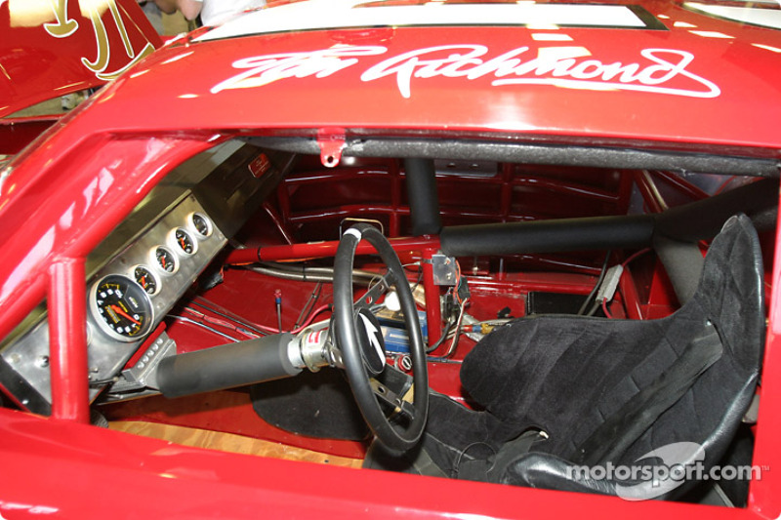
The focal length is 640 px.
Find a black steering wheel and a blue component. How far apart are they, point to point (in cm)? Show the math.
Black steering wheel: pixel (371, 344), depth ≈ 102.1 cm
Blue component: pixel (400, 334), depth ≈ 162.7 cm
Difference across the image ≈ 7.8 cm
Depth difference = 162.7 − 102.1 = 60.6 cm
Straight-line distance = √(difference across the image² + depth difference²) = √(7.8² + 60.6²) = 61.1 cm
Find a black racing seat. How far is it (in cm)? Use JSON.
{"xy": [610, 390], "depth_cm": 101.7}
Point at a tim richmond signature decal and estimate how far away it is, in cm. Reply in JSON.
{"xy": [485, 63], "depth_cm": 87.8}
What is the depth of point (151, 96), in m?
0.92
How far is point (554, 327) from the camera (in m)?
1.09
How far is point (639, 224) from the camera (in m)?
1.35
